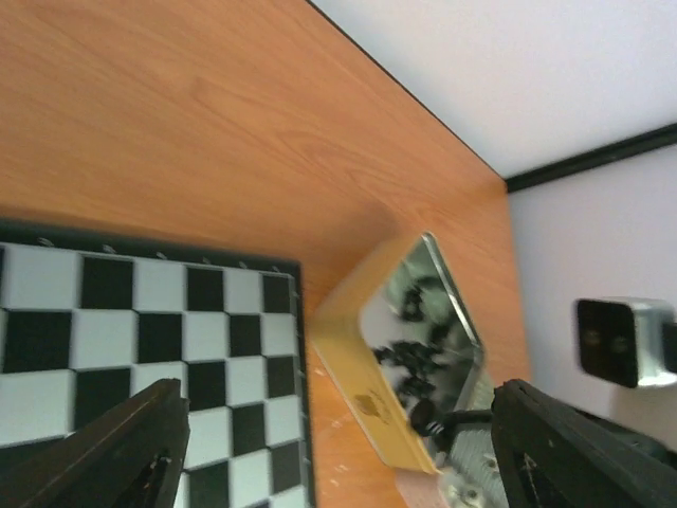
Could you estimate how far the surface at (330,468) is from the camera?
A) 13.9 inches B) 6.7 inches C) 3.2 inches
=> A
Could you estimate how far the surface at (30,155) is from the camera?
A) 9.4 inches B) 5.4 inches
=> A
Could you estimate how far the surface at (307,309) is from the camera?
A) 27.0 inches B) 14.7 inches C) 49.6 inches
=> B
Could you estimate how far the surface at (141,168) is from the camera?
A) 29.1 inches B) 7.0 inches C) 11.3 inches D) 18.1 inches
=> C
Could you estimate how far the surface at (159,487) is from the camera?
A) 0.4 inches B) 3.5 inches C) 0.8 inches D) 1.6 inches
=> B
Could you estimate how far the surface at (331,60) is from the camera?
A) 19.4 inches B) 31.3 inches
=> A
